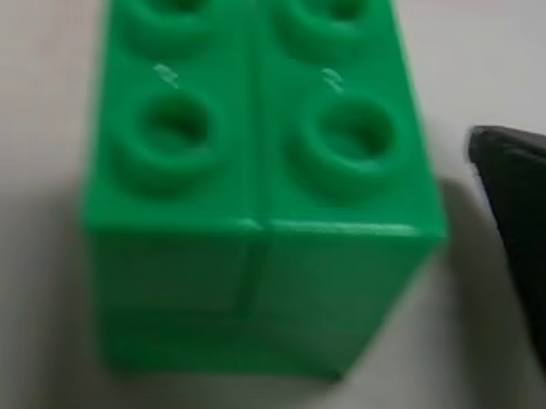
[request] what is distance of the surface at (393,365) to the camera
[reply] 9.6cm.
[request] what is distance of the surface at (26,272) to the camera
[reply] 9.4cm.
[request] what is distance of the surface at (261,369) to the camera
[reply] 9.1cm.
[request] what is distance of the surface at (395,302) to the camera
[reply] 7.9cm.
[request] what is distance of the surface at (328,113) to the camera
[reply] 7.1cm.
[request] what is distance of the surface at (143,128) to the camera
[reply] 6.8cm.
